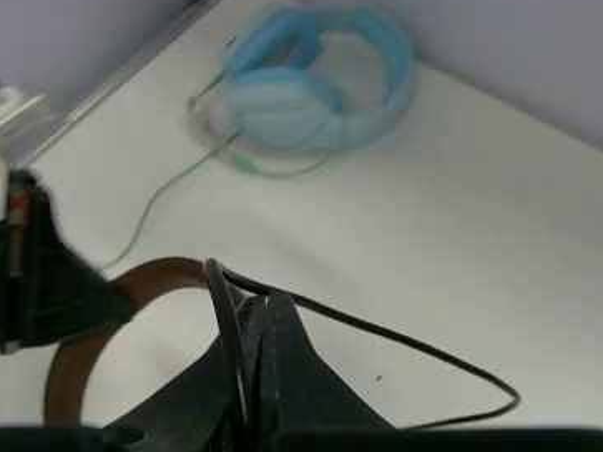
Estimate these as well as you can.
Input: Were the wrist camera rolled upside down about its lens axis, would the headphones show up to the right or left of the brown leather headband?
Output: left
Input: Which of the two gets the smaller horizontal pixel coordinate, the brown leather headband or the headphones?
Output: the brown leather headband
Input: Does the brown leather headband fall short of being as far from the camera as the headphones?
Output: yes
